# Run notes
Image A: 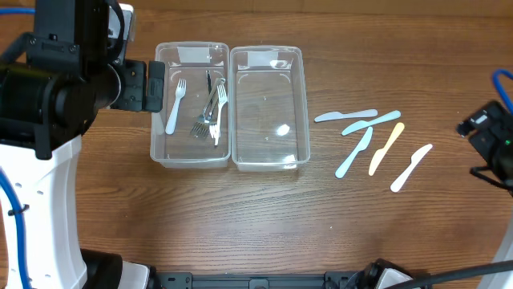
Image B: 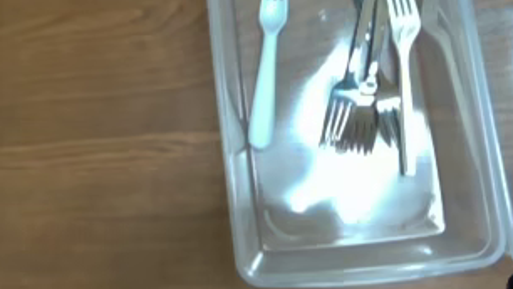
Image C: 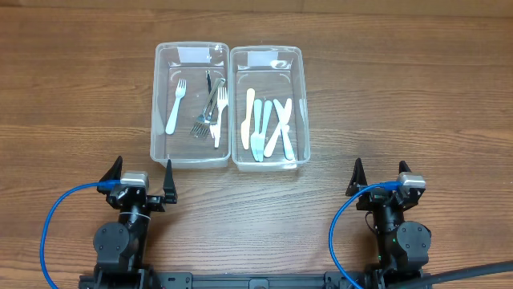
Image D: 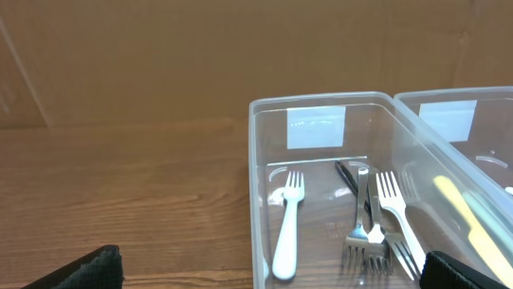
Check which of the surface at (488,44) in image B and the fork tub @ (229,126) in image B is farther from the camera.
the surface at (488,44) in image B
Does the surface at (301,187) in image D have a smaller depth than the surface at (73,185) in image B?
yep
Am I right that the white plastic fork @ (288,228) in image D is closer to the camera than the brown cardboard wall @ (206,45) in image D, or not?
yep
